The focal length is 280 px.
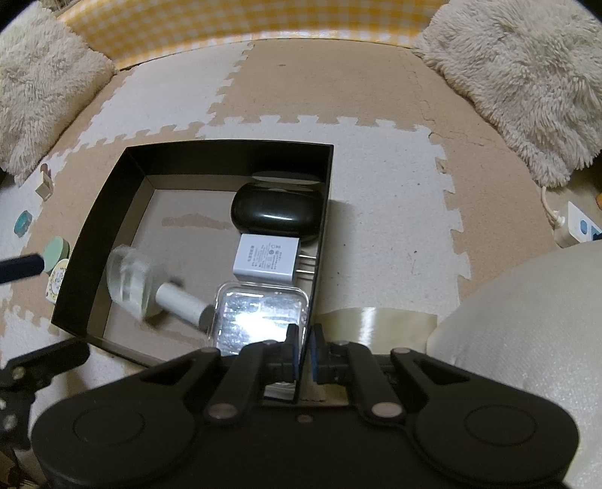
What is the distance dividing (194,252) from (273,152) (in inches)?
4.38

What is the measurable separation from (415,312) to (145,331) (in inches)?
8.72

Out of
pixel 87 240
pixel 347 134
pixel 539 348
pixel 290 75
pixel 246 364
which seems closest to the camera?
pixel 246 364

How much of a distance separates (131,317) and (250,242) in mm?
131

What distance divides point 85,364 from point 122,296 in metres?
0.095

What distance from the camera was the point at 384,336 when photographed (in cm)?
18.7

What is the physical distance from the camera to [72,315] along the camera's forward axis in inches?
6.55

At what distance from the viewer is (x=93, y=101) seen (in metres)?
0.402

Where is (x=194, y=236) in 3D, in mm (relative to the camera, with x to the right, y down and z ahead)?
(-105, -23, 243)

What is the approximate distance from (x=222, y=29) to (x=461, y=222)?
56.2 cm

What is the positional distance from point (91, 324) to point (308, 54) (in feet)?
1.627

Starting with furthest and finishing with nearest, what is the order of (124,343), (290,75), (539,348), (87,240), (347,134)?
(290,75), (347,134), (124,343), (87,240), (539,348)

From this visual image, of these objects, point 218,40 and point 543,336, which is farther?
point 218,40

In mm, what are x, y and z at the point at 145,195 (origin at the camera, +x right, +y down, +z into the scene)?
(-172, -69, 256)

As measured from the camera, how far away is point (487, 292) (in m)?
0.167

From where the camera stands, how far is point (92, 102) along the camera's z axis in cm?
40.1

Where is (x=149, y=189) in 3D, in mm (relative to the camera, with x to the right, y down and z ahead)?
(-170, -77, 260)

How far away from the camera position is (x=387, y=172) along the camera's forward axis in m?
0.269

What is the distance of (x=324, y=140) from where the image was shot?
11.41 inches

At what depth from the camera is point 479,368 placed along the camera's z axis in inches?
4.93

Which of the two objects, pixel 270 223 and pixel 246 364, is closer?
pixel 246 364

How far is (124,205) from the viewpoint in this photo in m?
0.226
